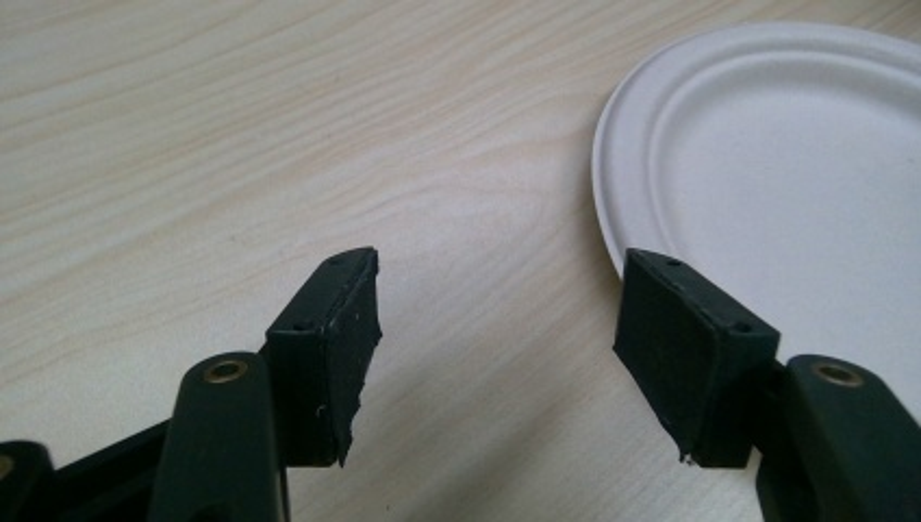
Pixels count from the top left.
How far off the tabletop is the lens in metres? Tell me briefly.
The camera is 0.122 metres above the tabletop.
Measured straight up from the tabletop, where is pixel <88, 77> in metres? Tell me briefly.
Relative to the tabletop, the height of pixel <88, 77> is 0.000 metres.
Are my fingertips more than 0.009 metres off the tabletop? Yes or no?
yes
